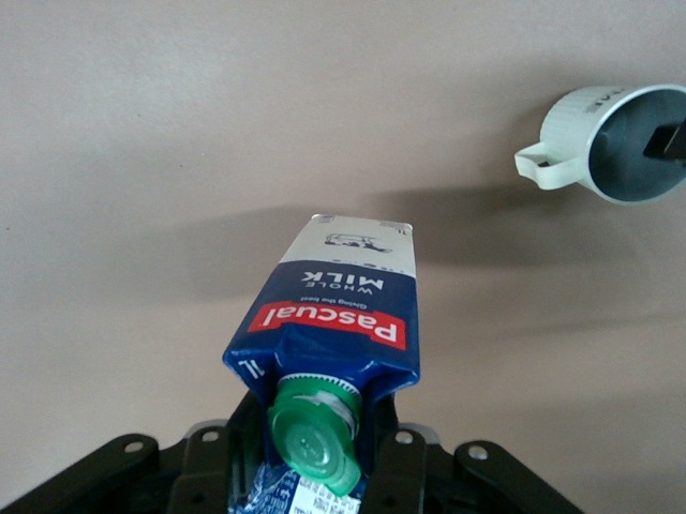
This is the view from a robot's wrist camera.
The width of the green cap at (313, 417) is 27 mm.
